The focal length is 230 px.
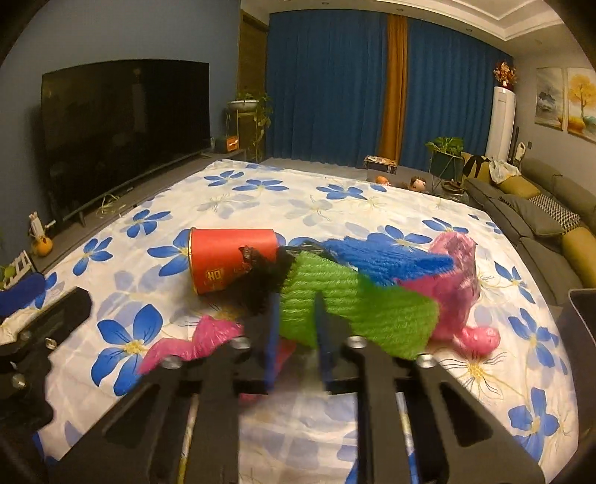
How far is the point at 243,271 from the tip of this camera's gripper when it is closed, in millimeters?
84

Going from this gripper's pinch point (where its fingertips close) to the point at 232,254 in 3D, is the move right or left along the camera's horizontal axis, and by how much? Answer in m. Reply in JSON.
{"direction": "left", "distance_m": 0.056}

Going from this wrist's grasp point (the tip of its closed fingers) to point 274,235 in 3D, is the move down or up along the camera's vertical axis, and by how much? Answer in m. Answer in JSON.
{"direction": "up", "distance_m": 0.044}

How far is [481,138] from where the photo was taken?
2.14m

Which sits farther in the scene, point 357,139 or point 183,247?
point 357,139

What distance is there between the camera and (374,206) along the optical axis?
1.344ft

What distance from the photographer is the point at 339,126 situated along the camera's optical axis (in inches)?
108.53

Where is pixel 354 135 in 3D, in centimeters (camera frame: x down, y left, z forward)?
(-144.3, -76.8, 277.0)

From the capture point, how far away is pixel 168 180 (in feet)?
4.24

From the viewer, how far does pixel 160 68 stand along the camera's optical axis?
1.00 m

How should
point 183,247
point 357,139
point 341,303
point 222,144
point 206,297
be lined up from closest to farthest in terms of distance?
point 341,303 < point 206,297 < point 183,247 < point 222,144 < point 357,139

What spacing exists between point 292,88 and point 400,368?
11.065 ft

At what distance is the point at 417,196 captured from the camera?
1.562 ft

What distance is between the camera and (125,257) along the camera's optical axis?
0.26 metres

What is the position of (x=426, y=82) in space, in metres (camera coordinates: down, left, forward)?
(-2.078, -1.672, 2.063)

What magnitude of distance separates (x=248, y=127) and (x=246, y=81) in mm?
906

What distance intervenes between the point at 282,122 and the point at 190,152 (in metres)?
1.78

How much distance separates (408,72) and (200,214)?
3182mm

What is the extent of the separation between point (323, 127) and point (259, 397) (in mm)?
3204

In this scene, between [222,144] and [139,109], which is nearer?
[139,109]

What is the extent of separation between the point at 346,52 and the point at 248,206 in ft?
10.18

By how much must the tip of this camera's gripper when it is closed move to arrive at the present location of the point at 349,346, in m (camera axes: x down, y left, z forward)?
(0.000, -0.018, -0.054)

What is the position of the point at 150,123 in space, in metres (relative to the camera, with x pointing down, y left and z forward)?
(-0.807, 0.976, 1.158)

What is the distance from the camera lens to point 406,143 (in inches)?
102.27

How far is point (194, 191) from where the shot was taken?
1.474ft

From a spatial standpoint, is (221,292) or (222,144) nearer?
(221,292)

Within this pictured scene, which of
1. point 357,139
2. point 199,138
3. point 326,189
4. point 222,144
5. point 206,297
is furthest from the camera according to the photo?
point 357,139
